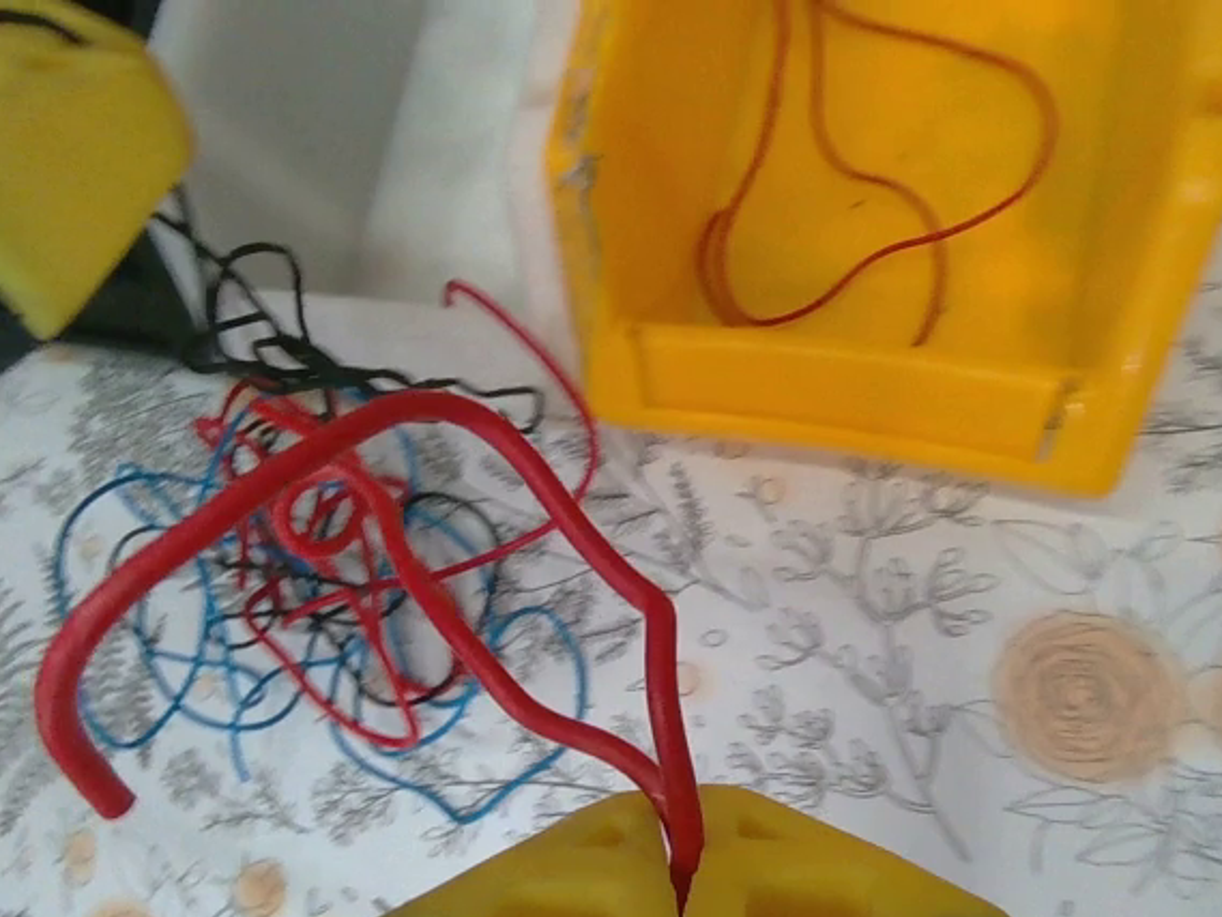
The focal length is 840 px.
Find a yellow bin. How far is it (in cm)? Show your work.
Pixel: (1016, 381)
Opposite edges: (561, 246), (1210, 246)
Apparent span = 1210 - 561 = 649 px
Real span ≈ 11.9 cm
Distance = focal length * real span / apparent span = 840 * 11.9 / 649 = 15.4 cm
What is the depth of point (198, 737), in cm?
26.5
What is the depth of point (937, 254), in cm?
21.7
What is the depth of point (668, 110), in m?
0.198
